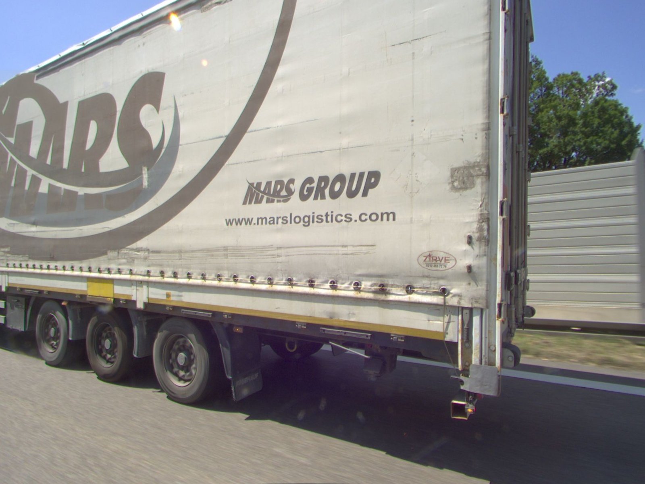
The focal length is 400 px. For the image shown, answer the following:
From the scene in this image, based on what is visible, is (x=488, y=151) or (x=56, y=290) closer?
(x=488, y=151)

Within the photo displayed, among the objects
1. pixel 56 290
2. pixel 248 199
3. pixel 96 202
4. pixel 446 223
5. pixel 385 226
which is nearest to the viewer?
pixel 446 223

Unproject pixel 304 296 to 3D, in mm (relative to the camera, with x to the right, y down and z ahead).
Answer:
(-143, 414, 3118)

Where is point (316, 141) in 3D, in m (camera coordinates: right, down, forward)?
(-0.05, -0.75, 3.10)

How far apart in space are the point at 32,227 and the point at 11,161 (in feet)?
3.95

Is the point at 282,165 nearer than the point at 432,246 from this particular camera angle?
No

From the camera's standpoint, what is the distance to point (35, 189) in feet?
17.4

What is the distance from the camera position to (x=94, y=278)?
4604mm

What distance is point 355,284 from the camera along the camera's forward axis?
2.90m

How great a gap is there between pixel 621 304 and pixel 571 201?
76.9 inches

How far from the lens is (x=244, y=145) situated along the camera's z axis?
3.47 metres

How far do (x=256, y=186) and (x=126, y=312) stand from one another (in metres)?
2.28

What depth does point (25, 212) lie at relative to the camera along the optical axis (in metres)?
5.48

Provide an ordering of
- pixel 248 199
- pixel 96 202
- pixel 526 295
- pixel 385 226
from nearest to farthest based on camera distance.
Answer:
1. pixel 526 295
2. pixel 385 226
3. pixel 248 199
4. pixel 96 202

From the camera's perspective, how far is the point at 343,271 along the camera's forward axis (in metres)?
2.95

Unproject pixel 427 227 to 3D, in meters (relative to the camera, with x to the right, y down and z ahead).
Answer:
(0.69, -0.09, 2.68)

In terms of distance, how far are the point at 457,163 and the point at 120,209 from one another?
359 cm

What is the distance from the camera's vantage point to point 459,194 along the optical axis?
2.59 meters

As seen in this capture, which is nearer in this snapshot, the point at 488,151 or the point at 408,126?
the point at 488,151

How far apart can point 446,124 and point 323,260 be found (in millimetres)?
1246

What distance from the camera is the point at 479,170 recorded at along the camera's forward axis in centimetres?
255

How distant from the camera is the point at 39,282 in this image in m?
5.25

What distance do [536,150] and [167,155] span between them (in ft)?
10.7
